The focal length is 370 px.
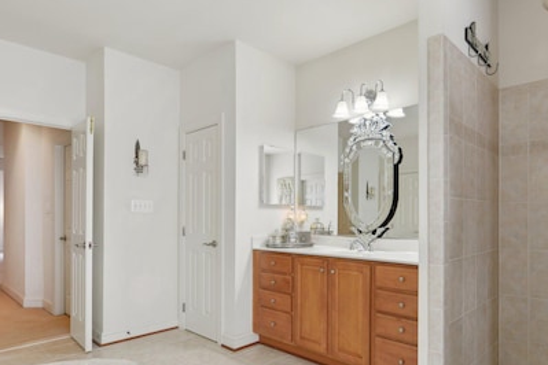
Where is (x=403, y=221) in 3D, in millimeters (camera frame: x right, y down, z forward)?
(1020, 313, 2785)

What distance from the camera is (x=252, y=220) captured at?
3387mm

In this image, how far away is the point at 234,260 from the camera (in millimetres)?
3223

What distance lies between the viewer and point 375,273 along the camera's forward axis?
237 centimetres

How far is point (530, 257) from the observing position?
7.13ft

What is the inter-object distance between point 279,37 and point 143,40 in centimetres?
120

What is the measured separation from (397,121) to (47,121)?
3205mm

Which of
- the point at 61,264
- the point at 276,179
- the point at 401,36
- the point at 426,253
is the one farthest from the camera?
the point at 61,264

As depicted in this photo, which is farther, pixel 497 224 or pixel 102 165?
pixel 102 165

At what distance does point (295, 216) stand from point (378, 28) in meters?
1.79

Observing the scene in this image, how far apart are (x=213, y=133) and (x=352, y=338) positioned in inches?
87.4

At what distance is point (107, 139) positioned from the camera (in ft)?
11.8

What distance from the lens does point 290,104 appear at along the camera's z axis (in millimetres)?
3822

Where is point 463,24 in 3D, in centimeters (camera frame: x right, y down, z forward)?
(103, -84, 199)

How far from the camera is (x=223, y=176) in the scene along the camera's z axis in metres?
3.41

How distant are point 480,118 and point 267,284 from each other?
2.09 meters

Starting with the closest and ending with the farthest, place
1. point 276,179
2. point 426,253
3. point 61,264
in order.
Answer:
point 426,253 < point 276,179 < point 61,264

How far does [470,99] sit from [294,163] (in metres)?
1.93

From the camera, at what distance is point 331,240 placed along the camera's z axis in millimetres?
3325

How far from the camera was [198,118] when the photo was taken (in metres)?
3.81

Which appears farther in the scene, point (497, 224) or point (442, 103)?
point (497, 224)

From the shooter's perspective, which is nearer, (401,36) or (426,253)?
(426,253)

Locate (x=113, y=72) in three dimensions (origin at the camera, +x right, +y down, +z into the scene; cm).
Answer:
(-146, -100, 370)
